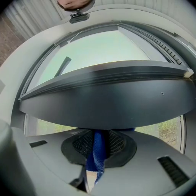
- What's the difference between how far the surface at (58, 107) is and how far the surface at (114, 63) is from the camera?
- 1.2 in.
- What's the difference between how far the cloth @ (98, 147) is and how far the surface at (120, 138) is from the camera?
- 1.2 in.
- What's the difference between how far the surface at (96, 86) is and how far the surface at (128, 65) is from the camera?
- 0.9 in.
